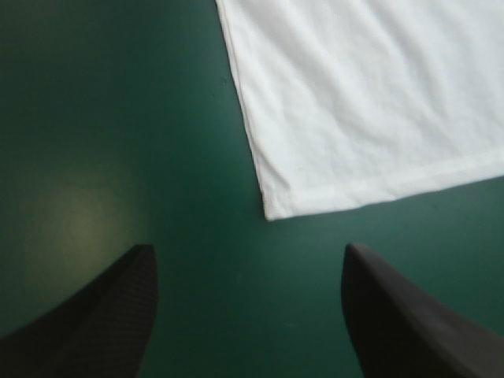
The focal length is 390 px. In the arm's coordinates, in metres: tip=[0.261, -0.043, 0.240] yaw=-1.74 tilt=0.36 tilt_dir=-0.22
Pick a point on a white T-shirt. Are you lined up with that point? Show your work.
White T-shirt: at (362, 103)
Going straight down, the gripper lands at: (247, 211)
Error right in the picture ~ 0.086 m
Error up in the picture ~ 0.075 m
Picture right, in the arm's axes = (cos(yaw), sin(yaw)) = (cos(-1.74), sin(-1.74)) = (-0.168, -0.986)
Picture up, in the arm's axes = (-sin(yaw), cos(yaw)) = (0.986, -0.168)
Move = error right * picture right + error up * picture up = 0.086 * (-0.168, -0.986) + 0.075 * (0.986, -0.168) = (0.060, -0.097) m
Goal = tip + move = (0.261, -0.043) + (0.060, -0.097) = (0.321, -0.140) m
Length of the move = sqrt(0.060**2 + (-0.097)**2) = 0.114 m
Lined up (within 0.02 m)? 0.114 >= 0.02, so no
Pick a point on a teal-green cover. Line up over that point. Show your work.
Teal-green cover: at (95, 118)
Going straight down, the gripper lands at: (247, 211)
Error right in the picture ~ -0.107 m
Error up in the picture ~ 0.071 m
Picture right, in the arm's axes = (cos(yaw), sin(yaw)) = (cos(-1.74), sin(-1.74)) = (-0.168, -0.986)
Picture up, in the arm's axes = (-sin(yaw), cos(yaw)) = (0.986, -0.168)
Move = error right * picture right + error up * picture up = -0.107 * (-0.168, -0.986) + 0.071 * (0.986, -0.168) = (0.088, 0.094) m
Goal = tip + move = (0.261, -0.043) + (0.088, 0.094) = (0.349, 0.051) m
Length of the move = sqrt(0.088**2 + 0.094**2) = 0.129 m
Lined up to begin with (within 0.02 m)? 0.129 >= 0.02, so no
